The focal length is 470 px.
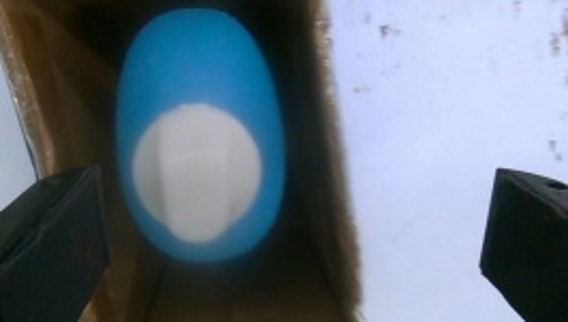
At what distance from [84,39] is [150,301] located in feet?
0.41

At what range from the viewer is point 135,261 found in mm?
208

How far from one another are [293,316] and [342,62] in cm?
18.8

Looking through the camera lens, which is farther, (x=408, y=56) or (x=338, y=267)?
(x=408, y=56)

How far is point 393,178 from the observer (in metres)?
0.33

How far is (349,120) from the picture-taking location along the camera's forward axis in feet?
1.05

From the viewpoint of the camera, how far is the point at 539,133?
33.6 centimetres

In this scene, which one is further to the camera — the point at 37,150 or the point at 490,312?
the point at 490,312

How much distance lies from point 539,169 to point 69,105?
12.27 inches

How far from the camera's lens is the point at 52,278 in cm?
7.4

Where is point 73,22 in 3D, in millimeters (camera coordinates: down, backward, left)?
(-62, -200, 94)

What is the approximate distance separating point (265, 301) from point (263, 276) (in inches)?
0.90

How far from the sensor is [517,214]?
3.63 inches

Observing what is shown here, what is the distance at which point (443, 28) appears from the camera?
31.8 centimetres

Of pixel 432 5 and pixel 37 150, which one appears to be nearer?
pixel 37 150

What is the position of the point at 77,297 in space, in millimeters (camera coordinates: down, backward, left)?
(25, -83, 38)

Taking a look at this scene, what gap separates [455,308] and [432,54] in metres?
0.18

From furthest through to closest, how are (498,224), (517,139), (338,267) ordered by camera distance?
(517,139)
(338,267)
(498,224)

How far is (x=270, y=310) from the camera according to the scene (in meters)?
0.19

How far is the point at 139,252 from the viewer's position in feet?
0.71

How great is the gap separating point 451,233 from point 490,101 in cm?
9.6

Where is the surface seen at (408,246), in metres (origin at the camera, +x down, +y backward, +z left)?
(0.061, -0.338, -0.088)

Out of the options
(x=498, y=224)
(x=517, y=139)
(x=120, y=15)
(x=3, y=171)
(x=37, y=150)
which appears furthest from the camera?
(x=517, y=139)
